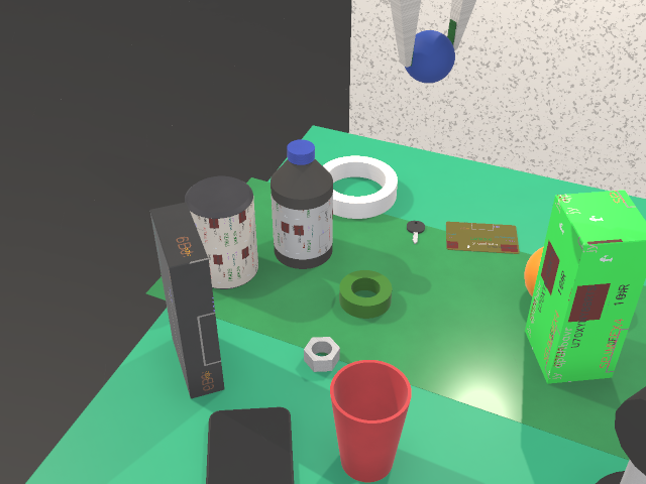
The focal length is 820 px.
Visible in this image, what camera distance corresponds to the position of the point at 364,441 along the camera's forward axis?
0.679 metres

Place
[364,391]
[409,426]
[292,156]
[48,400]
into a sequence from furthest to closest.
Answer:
[48,400] > [292,156] > [409,426] > [364,391]

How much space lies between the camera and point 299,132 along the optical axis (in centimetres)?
237.4

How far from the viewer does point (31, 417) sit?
1586mm

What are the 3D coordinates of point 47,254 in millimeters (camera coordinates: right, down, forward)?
(-661, 30, 1959)

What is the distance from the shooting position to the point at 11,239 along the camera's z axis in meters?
2.003

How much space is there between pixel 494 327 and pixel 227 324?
0.941 feet

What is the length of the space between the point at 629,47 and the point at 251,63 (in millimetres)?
1741

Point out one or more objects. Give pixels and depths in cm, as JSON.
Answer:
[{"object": "card", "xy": [481, 237], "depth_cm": 99.1}, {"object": "bottle", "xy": [302, 209], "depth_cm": 89.2}, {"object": "ball", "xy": [431, 56], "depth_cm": 65.3}, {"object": "cup", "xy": [368, 401], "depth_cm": 73.5}]

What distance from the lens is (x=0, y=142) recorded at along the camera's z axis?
7.667 feet

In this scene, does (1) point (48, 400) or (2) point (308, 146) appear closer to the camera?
(2) point (308, 146)

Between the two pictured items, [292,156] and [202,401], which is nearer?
[202,401]

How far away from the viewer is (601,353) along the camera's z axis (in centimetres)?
79.4

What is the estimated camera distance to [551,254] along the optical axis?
0.776 m

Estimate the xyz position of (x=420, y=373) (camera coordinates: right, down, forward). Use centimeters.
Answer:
(9.9, 13.3, 82.6)

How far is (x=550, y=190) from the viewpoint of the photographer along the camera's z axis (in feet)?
3.501

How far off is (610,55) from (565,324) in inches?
21.23

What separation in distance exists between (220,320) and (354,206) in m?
0.233
